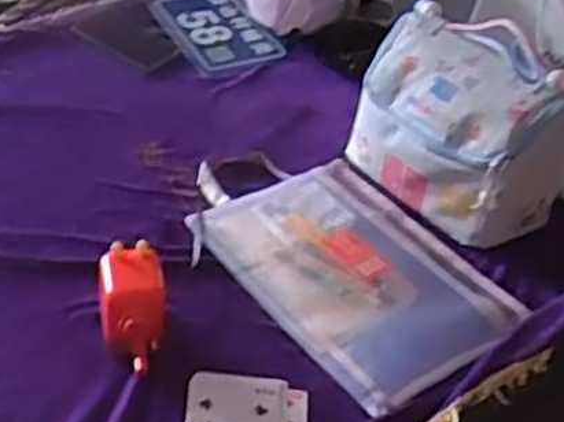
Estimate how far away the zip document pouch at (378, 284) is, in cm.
102.3
